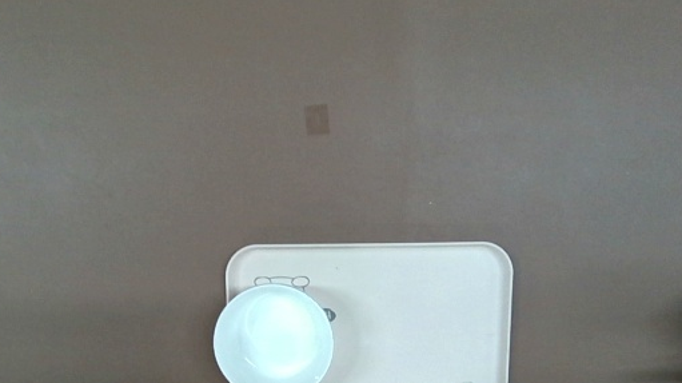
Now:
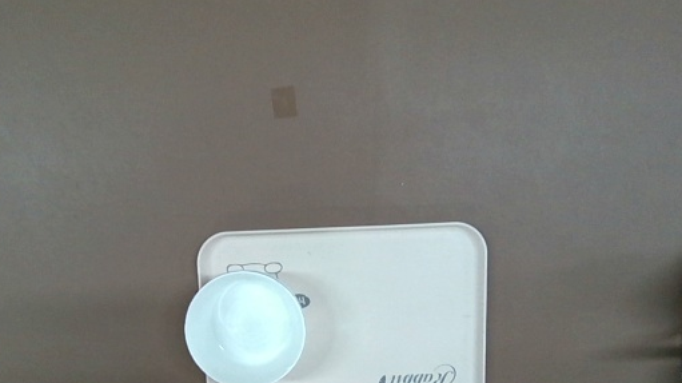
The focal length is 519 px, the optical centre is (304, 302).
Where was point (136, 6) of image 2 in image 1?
[176, 22]
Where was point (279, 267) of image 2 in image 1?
[306, 281]
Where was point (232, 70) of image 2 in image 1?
[268, 86]
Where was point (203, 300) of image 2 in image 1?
[231, 313]
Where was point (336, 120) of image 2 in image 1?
[368, 139]
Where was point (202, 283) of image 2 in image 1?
[230, 295]
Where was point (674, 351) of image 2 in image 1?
out of view
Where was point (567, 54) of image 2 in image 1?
[596, 80]
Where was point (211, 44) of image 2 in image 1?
[247, 61]
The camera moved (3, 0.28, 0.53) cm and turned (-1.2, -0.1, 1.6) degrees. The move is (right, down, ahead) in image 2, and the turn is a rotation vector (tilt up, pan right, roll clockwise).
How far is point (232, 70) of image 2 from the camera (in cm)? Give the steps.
Same point in image 1: (268, 86)
Lens distortion: small
Corrected for the turn = (268, 86) rotated by (1.2, 0.1, -1.6) degrees = (262, 74)
Parallax in x = 262 - 232 = 30 px
Pixels from centre = 262 - 304 = -42 px
Depth = (focal length × move right - pixels from centre × move ahead) / parallax = (519 × 3 - (-42) × 0.53) / 30 = (1557 - (-22.26)) / 30 = 1579.26 / 30 = 52.6 cm
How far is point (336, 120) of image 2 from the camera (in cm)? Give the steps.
Same point in image 1: (368, 139)
Lens distortion: small
Corrected for the turn = (368, 139) rotated by (1.2, 0.1, -1.6) degrees = (365, 125)
Parallax in x = 365 - 336 = 29 px
Pixels from centre = 365 - 304 = 61 px
Depth = (focal length × move right - pixels from centre × move ahead) / parallax = (519 × 3 - 61 × 0.53) / 29 = (1557 - 32.33) / 29 = 1524.67 / 29 = 52.6 cm
